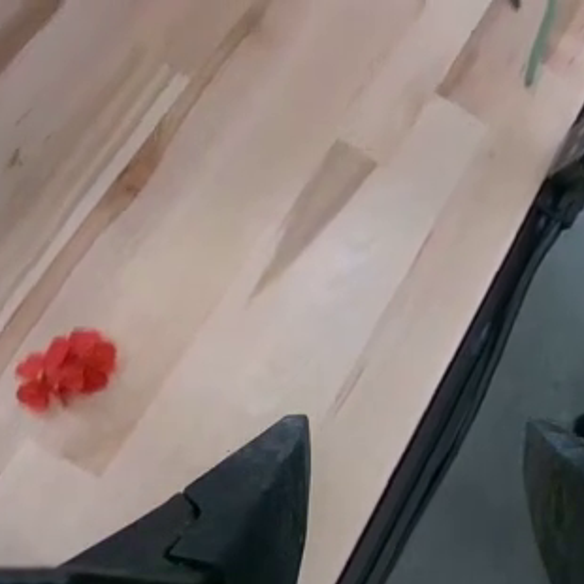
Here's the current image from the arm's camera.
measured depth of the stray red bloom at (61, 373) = 0.320 m.
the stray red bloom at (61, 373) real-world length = 0.052 m.
